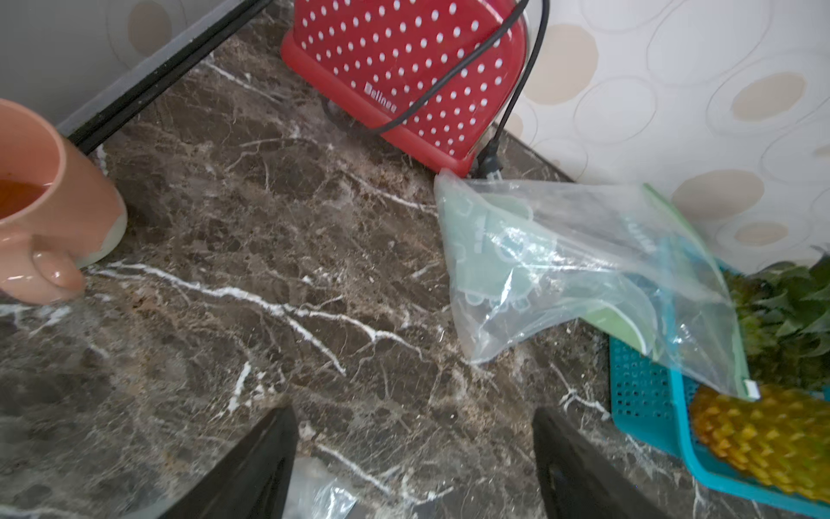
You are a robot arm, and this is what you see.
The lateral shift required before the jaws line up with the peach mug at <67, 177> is 22.4 centimetres to the left.
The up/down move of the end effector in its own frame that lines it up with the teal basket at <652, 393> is 19.1 centimetres down.
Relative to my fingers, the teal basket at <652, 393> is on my right.
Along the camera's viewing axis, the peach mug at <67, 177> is 18.9 centimetres out.
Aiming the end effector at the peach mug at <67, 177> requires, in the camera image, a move up.
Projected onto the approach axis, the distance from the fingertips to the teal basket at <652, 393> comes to 16.9 centimetres.
